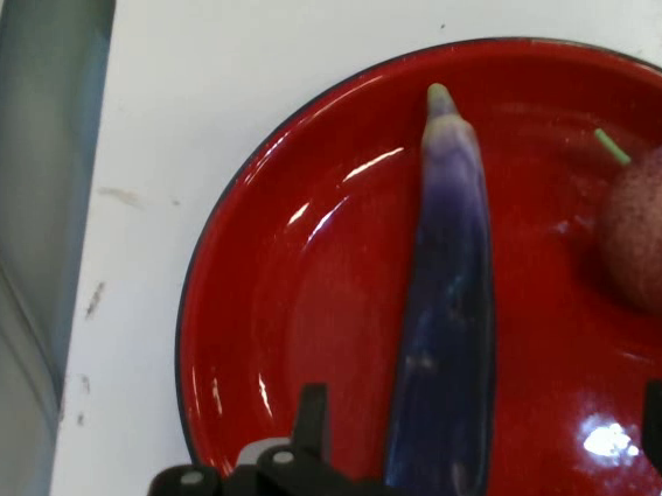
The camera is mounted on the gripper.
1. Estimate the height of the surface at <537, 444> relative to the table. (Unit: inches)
0.0 inches.
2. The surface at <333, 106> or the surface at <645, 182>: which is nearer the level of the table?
The surface at <333, 106>.
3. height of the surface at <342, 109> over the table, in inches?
1.2 inches.
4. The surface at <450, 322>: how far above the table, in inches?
1.3 inches.
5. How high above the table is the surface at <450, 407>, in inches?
1.4 inches.
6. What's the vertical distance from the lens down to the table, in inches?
11.1 inches.
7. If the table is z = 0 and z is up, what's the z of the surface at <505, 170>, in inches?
0.0 inches.
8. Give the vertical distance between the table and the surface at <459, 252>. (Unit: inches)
1.3 inches.
